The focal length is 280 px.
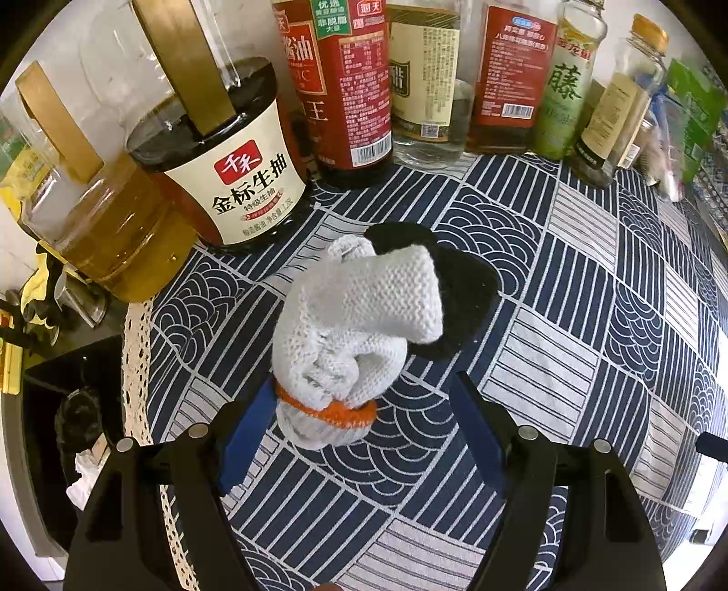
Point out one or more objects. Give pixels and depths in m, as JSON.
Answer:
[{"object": "blue patterned tablecloth", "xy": [569, 318], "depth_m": 0.155}, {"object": "orange cuff", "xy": [343, 414], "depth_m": 0.107}, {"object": "soy sauce jug", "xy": [237, 173], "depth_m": 0.130}]

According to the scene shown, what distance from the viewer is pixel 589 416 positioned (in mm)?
128

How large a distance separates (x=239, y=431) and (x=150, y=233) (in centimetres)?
17.1

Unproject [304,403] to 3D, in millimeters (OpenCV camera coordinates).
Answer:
(-23, 38, 100)

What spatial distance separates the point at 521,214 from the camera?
18.9 cm

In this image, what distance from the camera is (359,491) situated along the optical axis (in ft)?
0.428

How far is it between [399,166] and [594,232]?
18.2 centimetres

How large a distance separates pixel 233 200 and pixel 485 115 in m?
0.199

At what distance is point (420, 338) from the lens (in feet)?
0.257

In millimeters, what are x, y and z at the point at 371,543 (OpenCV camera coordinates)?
(3, 137, 117)

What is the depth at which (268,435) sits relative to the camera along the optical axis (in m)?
0.146

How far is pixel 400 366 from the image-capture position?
10.1 cm

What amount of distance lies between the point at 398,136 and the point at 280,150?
9.3cm

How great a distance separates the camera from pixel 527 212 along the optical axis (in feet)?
0.621

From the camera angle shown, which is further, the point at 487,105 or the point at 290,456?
the point at 487,105

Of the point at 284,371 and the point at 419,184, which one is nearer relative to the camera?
the point at 284,371

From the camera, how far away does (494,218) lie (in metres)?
0.188
